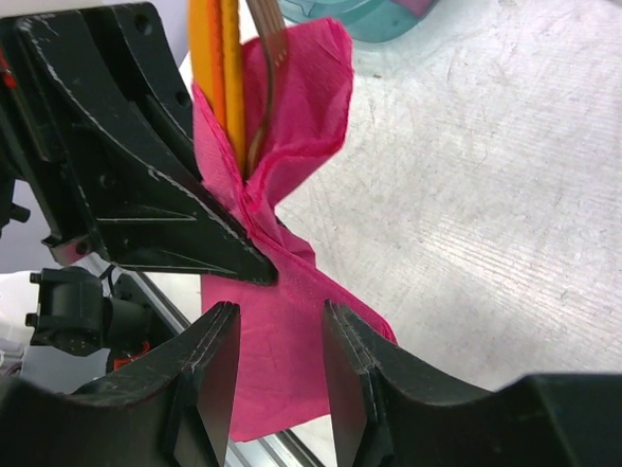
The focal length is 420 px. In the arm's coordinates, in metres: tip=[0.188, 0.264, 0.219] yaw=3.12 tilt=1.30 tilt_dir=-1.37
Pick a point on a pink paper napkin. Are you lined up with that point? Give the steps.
Pink paper napkin: pixel (281, 394)
Going straight down, the gripper lands at: (298, 312)
Offset right in the image ≈ -0.027 m
Offset up in the image ≈ -0.030 m
Image right, in the arm's axes = (cos(yaw), sin(yaw)) = (cos(3.12), sin(3.12)) = (-1.000, 0.022)
Image up, in the arm's axes = (-sin(yaw), cos(yaw)) = (-0.022, -1.000)
Move = offset right · image right + offset up · image up = -0.027 · (-1.000, 0.022) + (-0.030) · (-0.022, -1.000) = (0.028, 0.029) m
New position = tip + move = (0.188, 0.264) + (0.028, 0.029) = (0.216, 0.293) m
Length of the move = √(0.028² + 0.029²) = 0.040 m
Lined up (within 0.02 m)? 0.040 ≥ 0.02, so no
